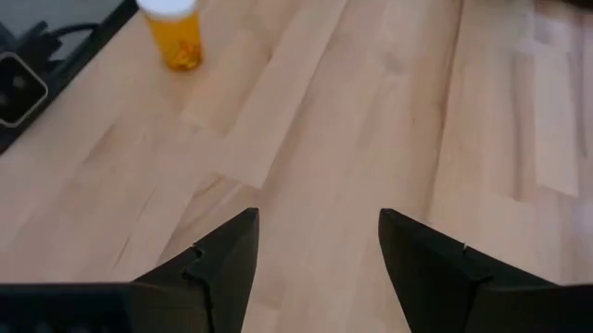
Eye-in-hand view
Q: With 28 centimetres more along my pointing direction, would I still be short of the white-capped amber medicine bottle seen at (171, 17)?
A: Nope.
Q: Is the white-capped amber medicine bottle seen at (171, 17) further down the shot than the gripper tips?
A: Nope.
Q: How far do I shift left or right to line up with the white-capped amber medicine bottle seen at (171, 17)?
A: Left by 10.6 centimetres.
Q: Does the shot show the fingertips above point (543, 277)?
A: Yep.
